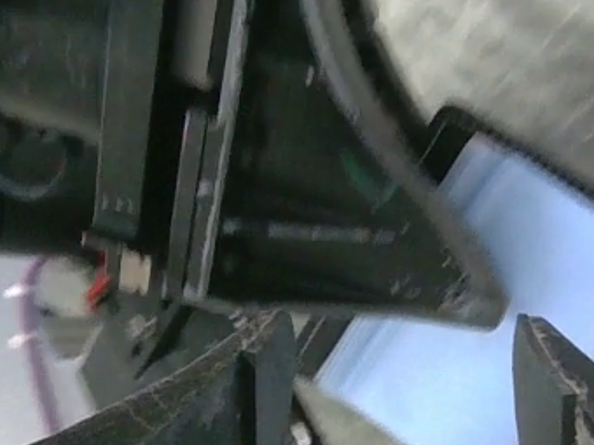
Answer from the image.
Operator: Estimate the distance between the camera and the point at (591, 102).
Robot: 23.1 cm.
Operator: How far does the point at (591, 102) sit from the point at (404, 430)?
Robot: 11.9 cm.
Operator: I'd like the distance from the camera to the point at (133, 388).
Robot: 40.4 cm.
Operator: Compared to the point at (404, 430), how much farther from the lens is the point at (149, 369)?
Robot: 16.9 cm.
Operator: Which of these two is further from the camera: the point at (484, 306), the point at (388, 398)?
Robot: The point at (388, 398).
Operator: The point at (484, 306) and the point at (388, 398): distance?
Robot: 5.2 cm.
Operator: what depth is the point at (317, 96) at
Robot: 17.4 cm.
